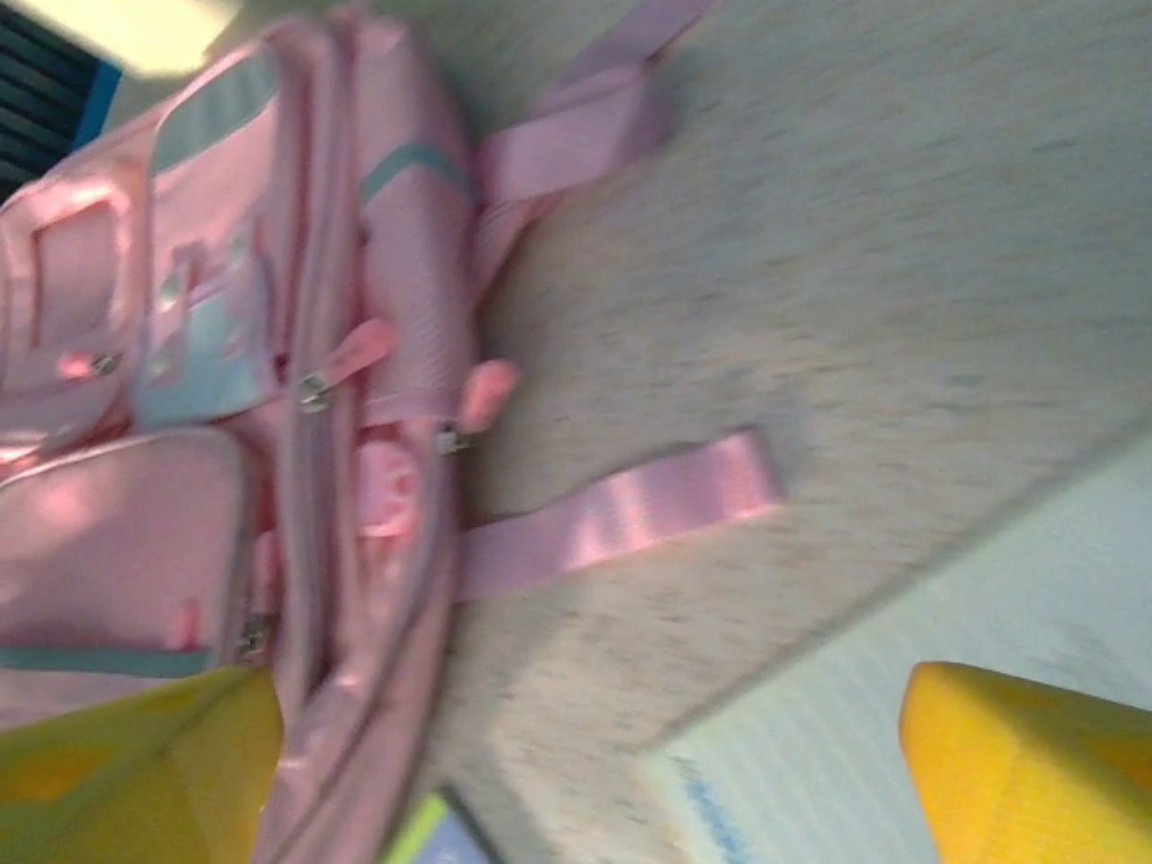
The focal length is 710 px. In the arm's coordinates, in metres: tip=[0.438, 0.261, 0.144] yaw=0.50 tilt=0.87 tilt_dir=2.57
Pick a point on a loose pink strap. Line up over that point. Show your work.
Loose pink strap: at (630, 513)
Where the gripper would land: (809, 664)
Gap right in the picture ≈ -0.052 m
Gap up in the picture ≈ 0.048 m
Picture right, in the arm's axes = (cos(yaw), sin(yaw)) = (cos(0.50), sin(0.50)) = (0.878, 0.479)
Picture up, in the arm's axes = (-sin(yaw), cos(yaw)) = (-0.479, 0.878)
Move = gap right * picture right + gap up * picture up = -0.052 * (0.878, 0.479) + 0.048 * (-0.479, 0.878) = (-0.069, 0.017) m
Target = tip + move = (0.438, 0.261) + (-0.069, 0.017) = (0.369, 0.278) m
Distance to move = sqrt((-0.069)^2 + 0.017^2) = 0.071 m
Lined up already (within 0.02 m)? 0.071 >= 0.02, so no
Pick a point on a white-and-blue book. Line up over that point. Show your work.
White-and-blue book: at (864, 738)
Where the gripper would land: (809, 664)
Gap right in the picture ≈ 0.012 m
Gap up in the picture ≈ -0.019 m
Picture right, in the arm's axes = (cos(yaw), sin(yaw)) = (cos(0.50), sin(0.50)) = (0.878, 0.479)
Picture up, in the arm's axes = (-sin(yaw), cos(yaw)) = (-0.479, 0.878)
Move = gap right * picture right + gap up * picture up = 0.012 * (0.878, 0.479) + (-0.019) * (-0.479, 0.878) = (0.020, -0.011) m
Target = tip + move = (0.438, 0.261) + (0.020, -0.011) = (0.458, 0.250) m
Distance to move = sqrt(0.020^2 + (-0.011)^2) = 0.023 m
Lined up already (within 0.02 m)? 0.023 >= 0.02, so no
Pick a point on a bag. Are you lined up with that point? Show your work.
Bag: at (216, 414)
Where the gripper would land: (809, 664)
Gap right in the picture ≈ -0.221 m
Gap up in the picture ≈ 0.098 m
Picture right, in the arm's axes = (cos(yaw), sin(yaw)) = (cos(0.50), sin(0.50)) = (0.878, 0.479)
Picture up, in the arm's axes = (-sin(yaw), cos(yaw)) = (-0.479, 0.878)
Move = gap right * picture right + gap up * picture up = -0.221 * (0.878, 0.479) + 0.098 * (-0.479, 0.878) = (-0.241, -0.020) m
Target = tip + move = (0.438, 0.261) + (-0.241, -0.020) = (0.197, 0.241) m
Distance to move = sqrt((-0.241)^2 + (-0.020)^2) = 0.242 m
Lined up (within 0.02 m)? 0.242 >= 0.02, so no
